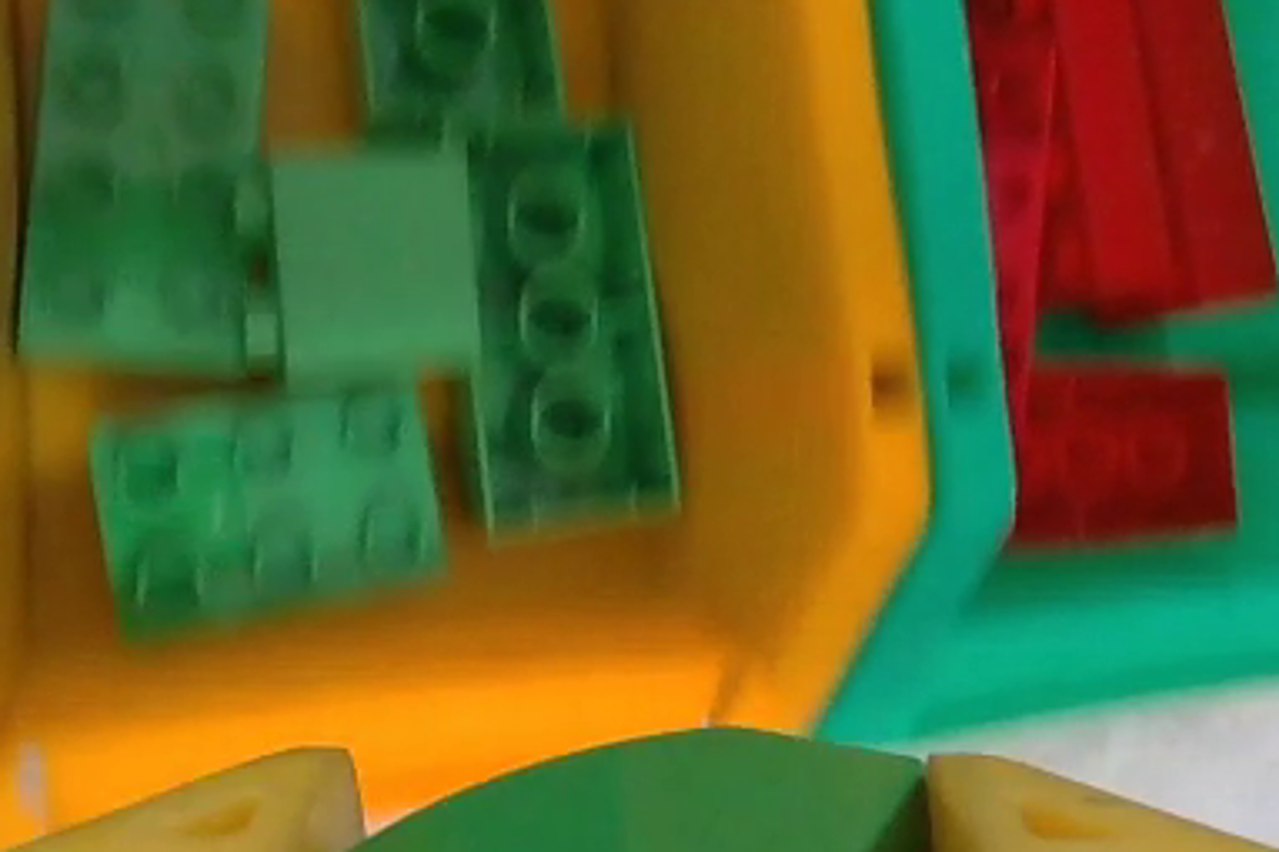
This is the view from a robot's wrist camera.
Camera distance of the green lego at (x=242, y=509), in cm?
Approx. 19cm.
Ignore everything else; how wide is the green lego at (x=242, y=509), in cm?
Approx. 3cm.
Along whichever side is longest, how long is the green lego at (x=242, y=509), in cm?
Approx. 5cm.
